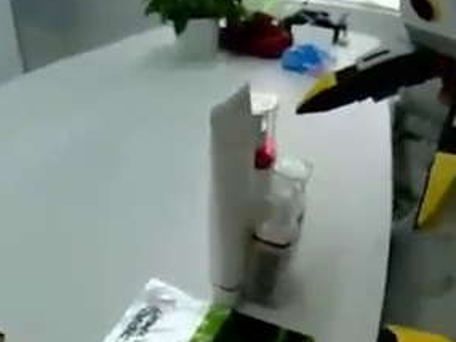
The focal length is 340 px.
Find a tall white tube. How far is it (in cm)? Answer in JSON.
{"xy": [232, 123], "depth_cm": 18.6}
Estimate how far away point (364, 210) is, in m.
0.373
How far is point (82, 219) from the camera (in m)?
0.398
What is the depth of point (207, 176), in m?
0.457
